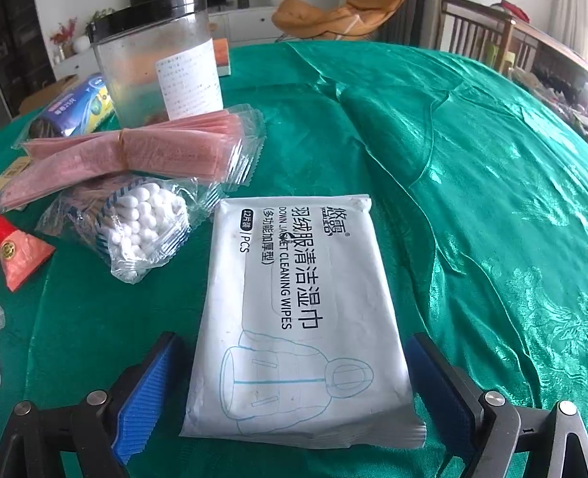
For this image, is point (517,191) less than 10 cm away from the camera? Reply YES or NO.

NO

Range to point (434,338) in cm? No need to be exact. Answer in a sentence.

The camera is 11 cm from point (434,338).

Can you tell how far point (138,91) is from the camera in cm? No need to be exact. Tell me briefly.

Maybe 15 cm.

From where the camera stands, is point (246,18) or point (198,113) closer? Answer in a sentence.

Point (198,113) is closer to the camera.

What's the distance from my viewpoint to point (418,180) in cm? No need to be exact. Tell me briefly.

Somewhere near 18 cm.

